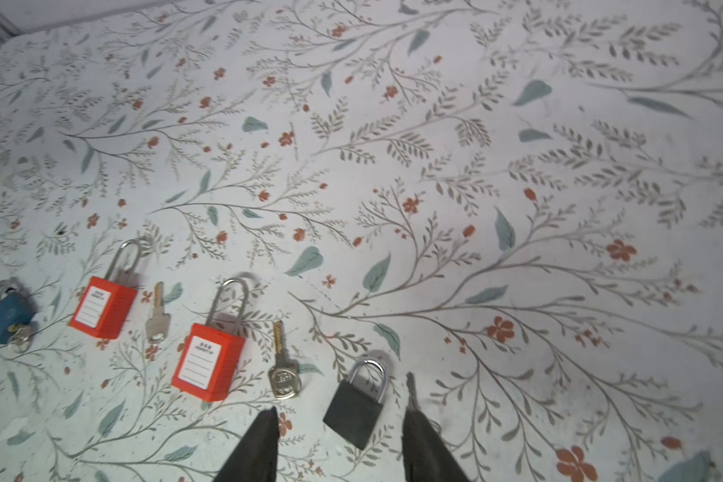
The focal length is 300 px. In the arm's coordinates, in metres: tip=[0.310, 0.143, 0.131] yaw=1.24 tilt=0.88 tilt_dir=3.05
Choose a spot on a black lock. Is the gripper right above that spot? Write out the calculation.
Black lock: pixel (353, 414)
Where the gripper would land: (387, 404)
Error right in the picture ~ -0.021 m
Error up in the picture ~ -0.005 m
Picture right, in the arm's axes = (cos(yaw), sin(yaw)) = (cos(1.24), sin(1.24)) = (0.325, 0.946)
Picture up, in the arm's axes = (-sin(yaw), cos(yaw)) = (-0.946, 0.325)
Move = error right * picture right + error up * picture up = -0.021 * (0.325, 0.946) + (-0.005) * (-0.946, 0.325) = (-0.002, -0.021) m
Target = tip + move = (0.310, 0.143) + (-0.002, -0.021) = (0.308, 0.122) m
Length of the move = sqrt((-0.002)**2 + (-0.021)**2) = 0.021 m
Lined up (within 0.02 m)? 0.021 >= 0.02, so no
